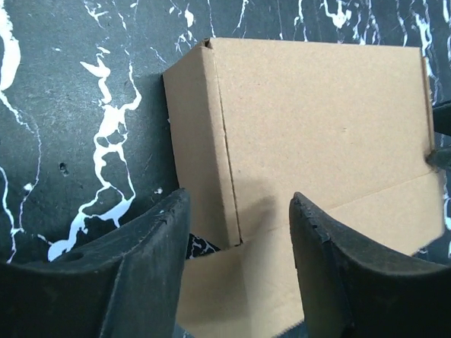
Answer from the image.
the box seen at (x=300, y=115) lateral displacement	right by 3.1cm
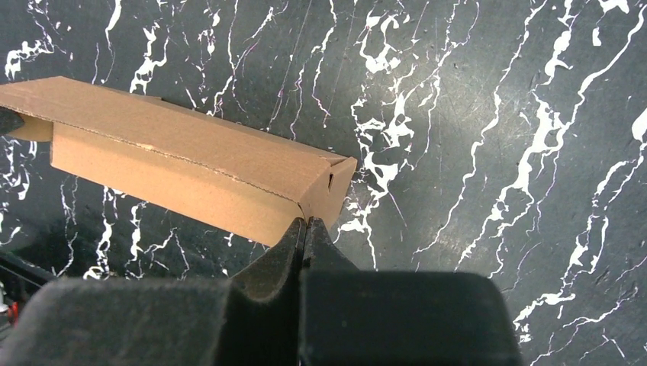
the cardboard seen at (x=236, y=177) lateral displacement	left by 3.2cm
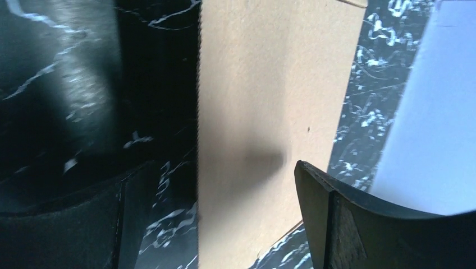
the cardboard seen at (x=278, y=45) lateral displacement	right by 2.7cm
